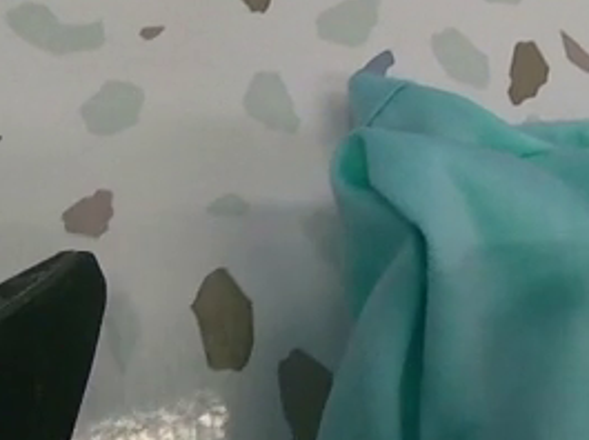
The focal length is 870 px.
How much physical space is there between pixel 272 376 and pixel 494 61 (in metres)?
0.101

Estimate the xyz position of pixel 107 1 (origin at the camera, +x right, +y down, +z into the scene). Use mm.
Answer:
(-41, -48, 192)

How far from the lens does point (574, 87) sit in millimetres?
228

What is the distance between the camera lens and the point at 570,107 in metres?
0.226

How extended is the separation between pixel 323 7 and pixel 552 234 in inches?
3.41

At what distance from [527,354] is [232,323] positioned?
6.3 cm

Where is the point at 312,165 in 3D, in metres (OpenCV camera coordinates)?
(0.004, -0.013, 0.197)

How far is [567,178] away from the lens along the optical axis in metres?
0.165

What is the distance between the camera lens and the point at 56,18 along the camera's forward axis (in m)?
0.187

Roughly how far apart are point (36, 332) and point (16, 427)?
13 mm

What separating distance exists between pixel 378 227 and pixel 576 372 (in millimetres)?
42

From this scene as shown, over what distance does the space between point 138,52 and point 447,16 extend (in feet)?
0.266

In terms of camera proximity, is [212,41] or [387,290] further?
[212,41]

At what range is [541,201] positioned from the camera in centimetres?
15.7

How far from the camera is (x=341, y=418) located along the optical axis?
6.23 inches

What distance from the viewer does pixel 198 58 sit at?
195 mm

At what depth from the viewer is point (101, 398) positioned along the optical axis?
6.72 inches

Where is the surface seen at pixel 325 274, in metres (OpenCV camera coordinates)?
(0.007, 0.012, 0.192)

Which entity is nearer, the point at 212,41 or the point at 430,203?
the point at 430,203

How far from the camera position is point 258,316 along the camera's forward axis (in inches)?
7.25
